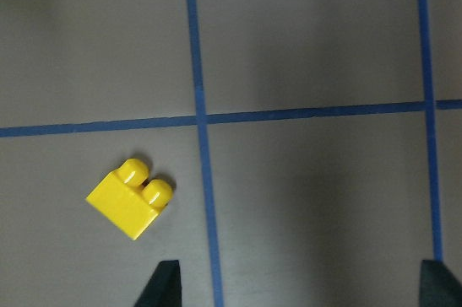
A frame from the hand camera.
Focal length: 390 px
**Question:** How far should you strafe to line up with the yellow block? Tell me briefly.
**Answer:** Looks like 15.2 centimeters to the left.

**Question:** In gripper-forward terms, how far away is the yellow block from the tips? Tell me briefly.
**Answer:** Still 21.5 centimeters.

